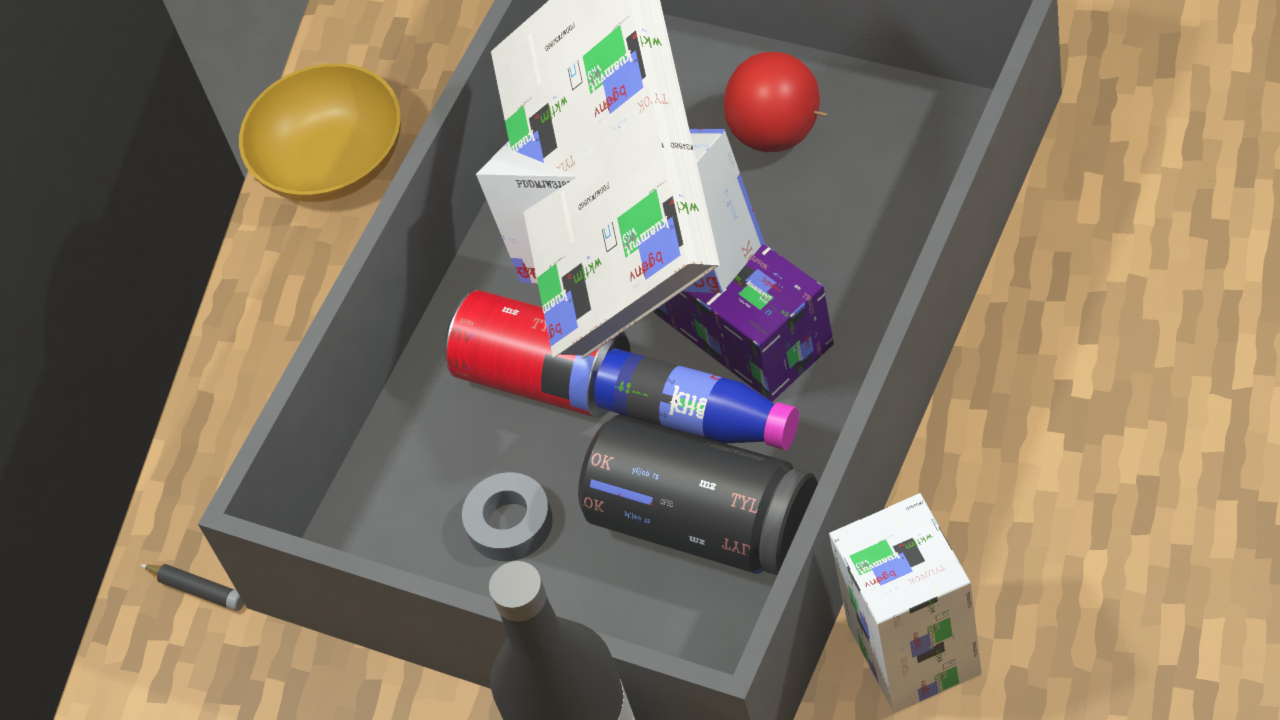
The book at pixel x=623, y=160 lies at roughly 1.8 m from the camera.
Point x=165, y=194 appears at a camera distance of 2.5 m.
Of point x=310, y=152 and the bottle at pixel x=691, y=401, the more remote from the camera is point x=310, y=152.
Measured from the camera, the bowl at pixel x=321, y=132 is 2.2 m away.
As the crow flies, the bowl at pixel x=321, y=132 to the bottle at pixel x=691, y=401 is 0.5 m.
The marker at pixel x=196, y=586 is at a depth of 1.9 m.
Going straight from the marker at pixel x=196, y=586 to the book at pixel x=623, y=160 covers 0.4 m.
The z-distance from the camera to point x=268, y=646 is 1.9 m.
